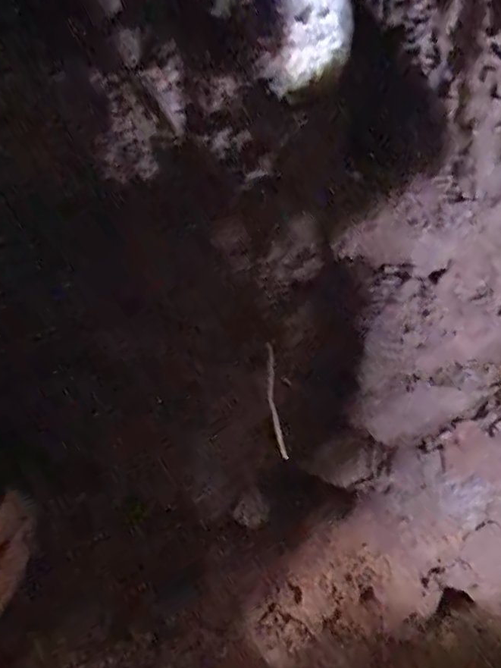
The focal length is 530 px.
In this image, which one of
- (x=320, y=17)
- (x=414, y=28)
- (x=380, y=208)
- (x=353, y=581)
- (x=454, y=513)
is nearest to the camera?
(x=320, y=17)

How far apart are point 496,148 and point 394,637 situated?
446mm

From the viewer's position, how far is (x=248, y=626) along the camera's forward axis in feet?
1.604

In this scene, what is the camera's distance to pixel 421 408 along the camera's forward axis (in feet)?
1.206

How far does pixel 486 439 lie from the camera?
385 mm

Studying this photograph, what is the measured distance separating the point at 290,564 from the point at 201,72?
42.9cm

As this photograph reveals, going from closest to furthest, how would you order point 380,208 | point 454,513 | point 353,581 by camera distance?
point 380,208 < point 454,513 < point 353,581

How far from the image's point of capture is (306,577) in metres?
0.489

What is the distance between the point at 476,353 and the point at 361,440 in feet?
0.434

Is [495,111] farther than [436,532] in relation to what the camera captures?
No

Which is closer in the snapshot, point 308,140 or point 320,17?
point 320,17

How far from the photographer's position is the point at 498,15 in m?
0.235

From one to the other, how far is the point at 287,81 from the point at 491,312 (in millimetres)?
173

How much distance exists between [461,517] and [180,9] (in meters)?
0.397

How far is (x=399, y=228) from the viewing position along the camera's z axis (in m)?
0.286

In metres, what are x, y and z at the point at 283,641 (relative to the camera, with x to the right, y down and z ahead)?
(0.031, 0.288, 0.491)

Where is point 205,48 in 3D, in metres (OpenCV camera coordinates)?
(-0.017, -0.106, 0.199)

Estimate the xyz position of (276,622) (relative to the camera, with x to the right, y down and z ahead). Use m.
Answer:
(0.024, 0.269, 0.490)

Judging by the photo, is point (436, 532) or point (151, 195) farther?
point (436, 532)

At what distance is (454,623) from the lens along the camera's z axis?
1.634 ft

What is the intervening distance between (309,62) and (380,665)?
1.686 feet

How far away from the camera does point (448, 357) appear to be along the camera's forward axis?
0.329 meters

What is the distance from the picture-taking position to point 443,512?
0.420m
